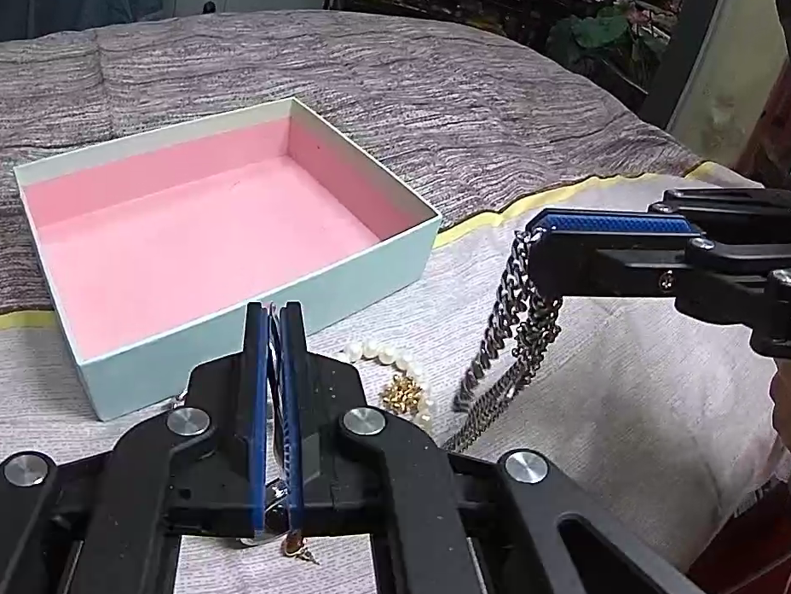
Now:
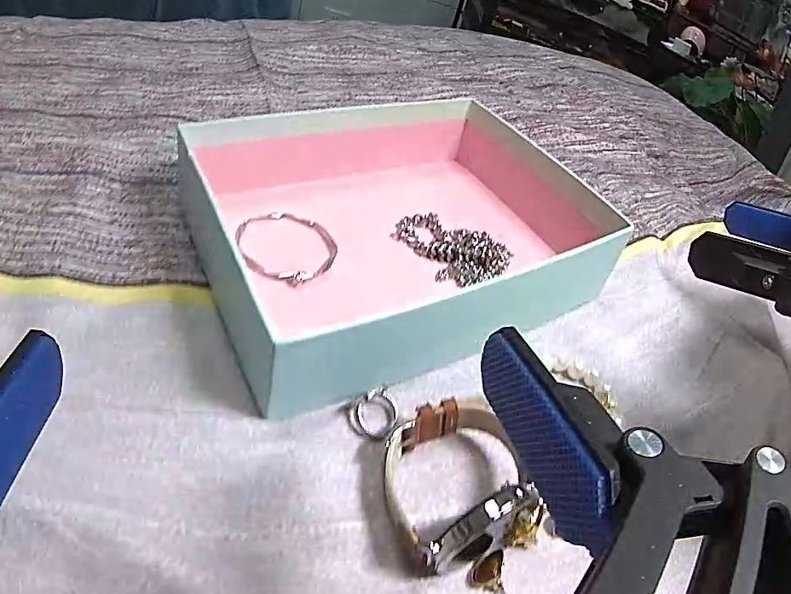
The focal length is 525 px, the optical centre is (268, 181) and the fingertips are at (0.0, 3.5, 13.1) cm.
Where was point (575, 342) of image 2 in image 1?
[390, 327]
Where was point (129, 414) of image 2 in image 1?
out of view
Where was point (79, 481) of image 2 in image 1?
out of view
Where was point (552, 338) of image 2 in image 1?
[367, 325]
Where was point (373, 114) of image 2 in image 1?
[196, 128]
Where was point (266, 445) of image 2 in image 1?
[100, 443]
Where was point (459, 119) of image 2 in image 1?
[283, 118]
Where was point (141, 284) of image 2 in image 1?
out of view
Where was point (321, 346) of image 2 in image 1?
[125, 360]
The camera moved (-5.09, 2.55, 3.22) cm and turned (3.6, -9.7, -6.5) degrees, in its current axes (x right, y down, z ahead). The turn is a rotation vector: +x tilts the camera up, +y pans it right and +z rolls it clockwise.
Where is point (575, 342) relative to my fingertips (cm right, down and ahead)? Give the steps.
In image 1: (390, 327)
Lens distortion: too large to triangulate
Estimated depth ~ 21.7 cm
Right of the camera ~ 15.1 cm
Down from the camera ~ 7.9 cm
Offset = (right, down, depth) - fingertips = (15.1, 7.9, 21.7) - (0.0, 3.5, 13.1) = (15.1, 4.4, 8.6) cm
Would the fingertips close on that exact spot? no
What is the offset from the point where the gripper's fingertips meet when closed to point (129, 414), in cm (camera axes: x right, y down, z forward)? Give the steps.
In image 1: out of view, so can't triangulate
Estimated depth ~ 17.2 cm
Right of the camera ~ -5.0 cm
Down from the camera ~ 8.4 cm
Offset = (right, down, depth) - fingertips = (-5.0, 8.4, 17.2) - (0.0, 3.5, 13.1) = (-5.0, 4.9, 4.1) cm
Would the fingertips close on that exact spot? no
